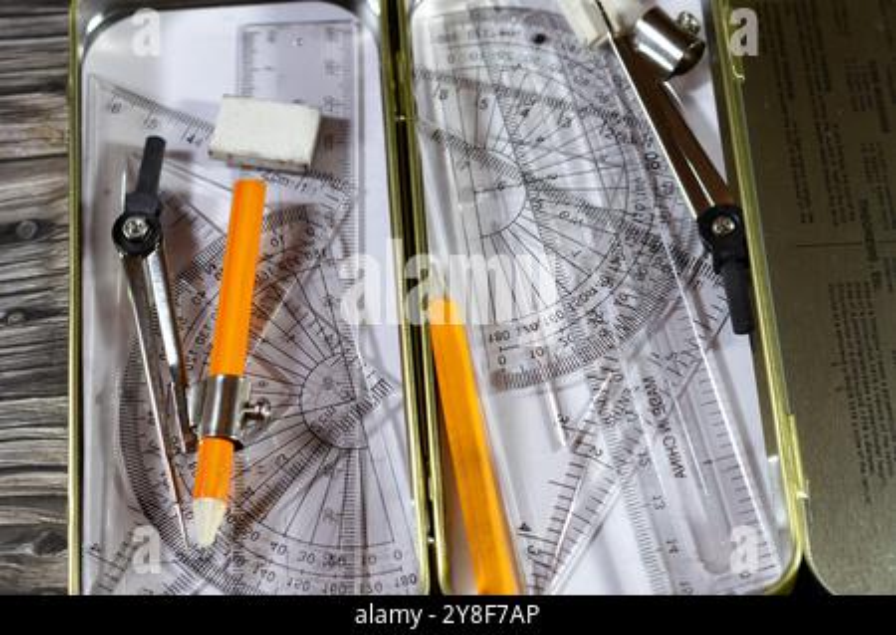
Estimate the actual length of the white eraser at pixel 265,134. I need it in centimetres. Number only. 2.6
Estimate, in the real 3D scene, the distance from the black compass grip at pixel 729,261 to the white eraser at pixel 265,134. I need it in centimetres. Number only. 12.4
The white eraser at pixel 265,134 less wide than 2.9 cm? yes
